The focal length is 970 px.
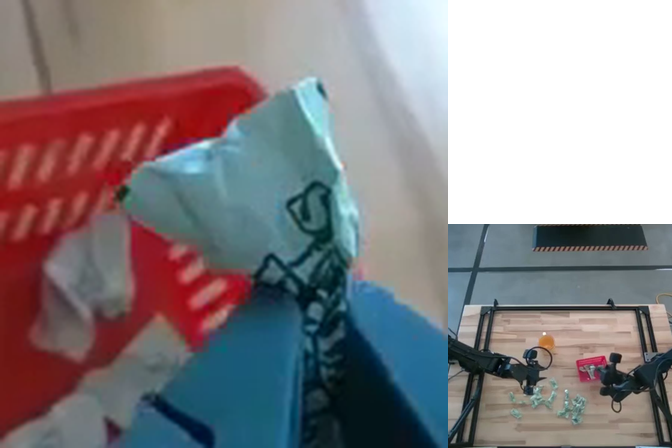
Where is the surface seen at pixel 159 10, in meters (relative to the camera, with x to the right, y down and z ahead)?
(-0.020, -0.067, 0.303)

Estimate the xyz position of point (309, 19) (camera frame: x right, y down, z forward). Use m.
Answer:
(0.029, -0.071, 0.333)

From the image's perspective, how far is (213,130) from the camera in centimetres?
23.2

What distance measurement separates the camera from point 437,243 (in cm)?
31.5

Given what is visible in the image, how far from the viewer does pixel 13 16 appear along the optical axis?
27.6cm

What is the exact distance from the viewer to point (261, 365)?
83mm

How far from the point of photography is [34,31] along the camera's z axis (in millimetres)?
277

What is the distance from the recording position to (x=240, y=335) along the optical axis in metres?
0.091

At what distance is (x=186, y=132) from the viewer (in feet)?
0.758

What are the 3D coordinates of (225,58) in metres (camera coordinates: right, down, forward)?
(0.001, -0.053, 0.307)

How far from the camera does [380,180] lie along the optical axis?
31.6cm

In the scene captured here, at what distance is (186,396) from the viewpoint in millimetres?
78
